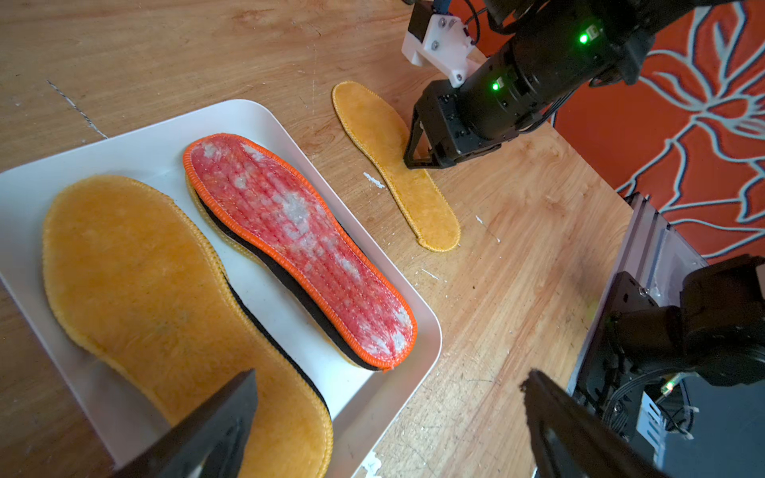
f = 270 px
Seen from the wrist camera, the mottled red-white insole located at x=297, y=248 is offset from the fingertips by 0.070 m left.
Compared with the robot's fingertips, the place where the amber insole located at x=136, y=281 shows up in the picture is higher.
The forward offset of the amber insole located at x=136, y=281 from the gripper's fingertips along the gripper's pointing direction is 0.071 m.
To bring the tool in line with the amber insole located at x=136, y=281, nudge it left.
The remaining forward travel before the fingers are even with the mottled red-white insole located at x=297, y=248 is 0.121 m.
